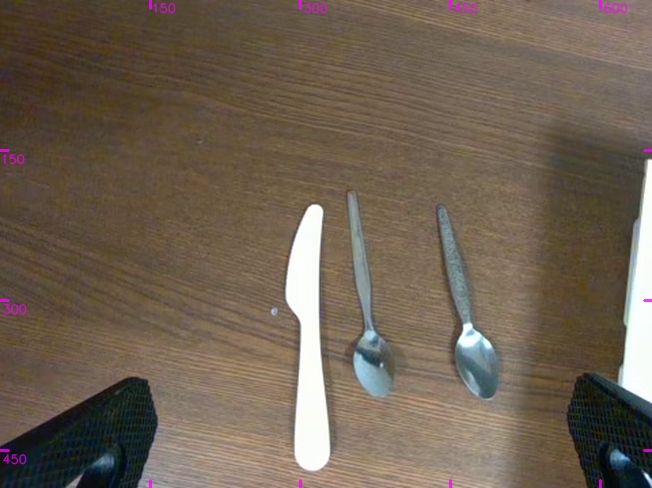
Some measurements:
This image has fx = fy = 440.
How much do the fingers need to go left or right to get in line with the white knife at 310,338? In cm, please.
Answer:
left: 3.7
